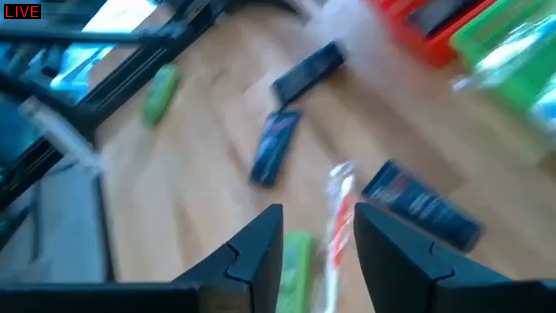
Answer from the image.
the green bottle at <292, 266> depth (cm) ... 28.2
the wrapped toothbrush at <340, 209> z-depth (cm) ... 29.9
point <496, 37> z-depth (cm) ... 27.5
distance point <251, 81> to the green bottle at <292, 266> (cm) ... 26.2
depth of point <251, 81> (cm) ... 43.9
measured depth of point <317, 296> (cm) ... 27.9
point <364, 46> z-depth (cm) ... 37.2
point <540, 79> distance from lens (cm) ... 26.3
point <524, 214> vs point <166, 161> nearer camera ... point <524, 214>
